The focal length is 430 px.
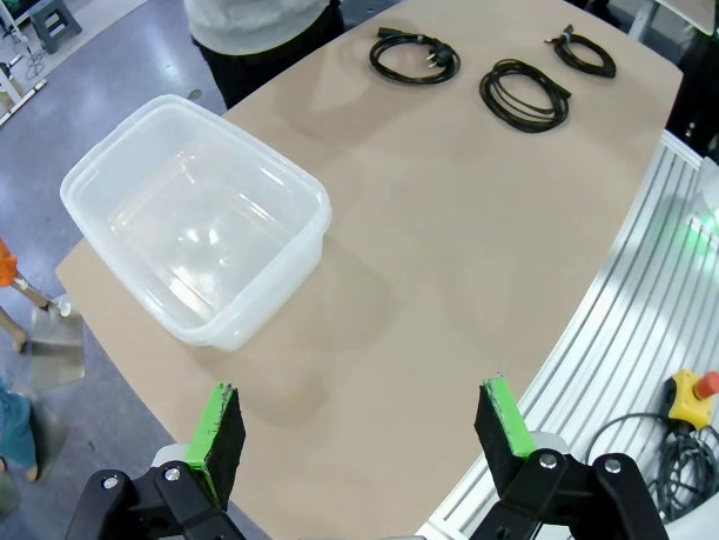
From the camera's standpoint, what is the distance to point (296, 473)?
0.408 m

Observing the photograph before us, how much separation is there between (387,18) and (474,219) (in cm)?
50.4

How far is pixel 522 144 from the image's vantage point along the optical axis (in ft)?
1.964

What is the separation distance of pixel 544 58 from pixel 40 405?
1.980 meters

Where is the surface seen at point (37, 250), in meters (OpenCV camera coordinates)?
(-1.555, -0.108, 1.637)

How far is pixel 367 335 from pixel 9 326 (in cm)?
160.4

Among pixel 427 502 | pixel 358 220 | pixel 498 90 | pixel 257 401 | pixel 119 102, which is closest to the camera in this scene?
pixel 427 502

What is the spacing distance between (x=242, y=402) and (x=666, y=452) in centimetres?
62.8

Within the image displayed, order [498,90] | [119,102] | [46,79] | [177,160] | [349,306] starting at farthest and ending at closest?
1. [46,79]
2. [119,102]
3. [498,90]
4. [177,160]
5. [349,306]

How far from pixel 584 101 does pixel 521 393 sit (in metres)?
0.535

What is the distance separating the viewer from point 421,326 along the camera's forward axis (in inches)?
18.81

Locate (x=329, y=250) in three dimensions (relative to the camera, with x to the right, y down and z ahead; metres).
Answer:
(-0.037, -0.025, 0.524)

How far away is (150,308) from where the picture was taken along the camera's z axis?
0.363 meters

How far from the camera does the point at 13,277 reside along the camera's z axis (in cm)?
121.1

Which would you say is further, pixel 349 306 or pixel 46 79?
pixel 46 79

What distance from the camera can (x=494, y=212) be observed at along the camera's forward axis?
1.785 ft

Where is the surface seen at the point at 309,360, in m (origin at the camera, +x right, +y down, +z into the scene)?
(-0.056, 0.100, 0.464)

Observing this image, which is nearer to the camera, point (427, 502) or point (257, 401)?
point (427, 502)

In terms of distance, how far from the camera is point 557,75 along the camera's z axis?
2.225 ft

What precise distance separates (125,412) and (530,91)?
1532mm

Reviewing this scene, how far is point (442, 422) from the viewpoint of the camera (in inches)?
16.89

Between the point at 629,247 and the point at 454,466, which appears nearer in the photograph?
the point at 454,466

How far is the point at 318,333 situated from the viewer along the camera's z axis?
47.7cm
